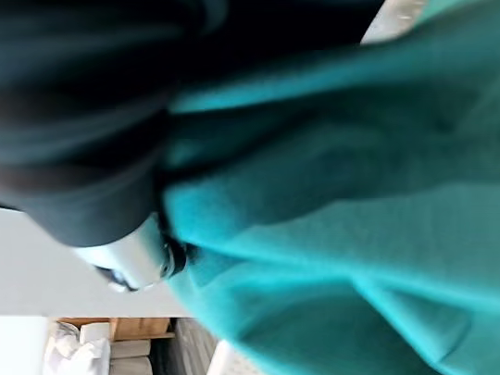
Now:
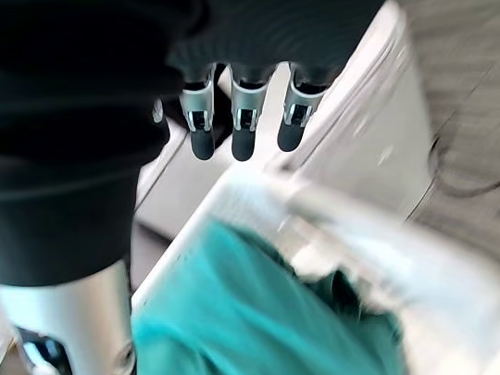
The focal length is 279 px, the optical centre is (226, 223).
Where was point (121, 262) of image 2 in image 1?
on the gripper
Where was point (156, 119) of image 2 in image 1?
on the gripper
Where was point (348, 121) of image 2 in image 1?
out of view
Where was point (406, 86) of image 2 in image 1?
out of view
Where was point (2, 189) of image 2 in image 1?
on the gripper
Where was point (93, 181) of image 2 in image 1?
on the gripper
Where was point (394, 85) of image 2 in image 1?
out of view
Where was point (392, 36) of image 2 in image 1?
out of view
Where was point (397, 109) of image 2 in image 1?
out of view
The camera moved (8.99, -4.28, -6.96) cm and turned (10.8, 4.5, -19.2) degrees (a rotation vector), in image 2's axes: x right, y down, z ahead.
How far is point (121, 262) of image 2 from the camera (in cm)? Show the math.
In image 1: it moves with the camera, so can't triangulate
Depth by eye ≈ 5.7 cm
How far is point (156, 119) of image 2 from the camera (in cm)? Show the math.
In image 1: it moves with the camera, so can't triangulate
Depth by eye ≈ 5.5 cm
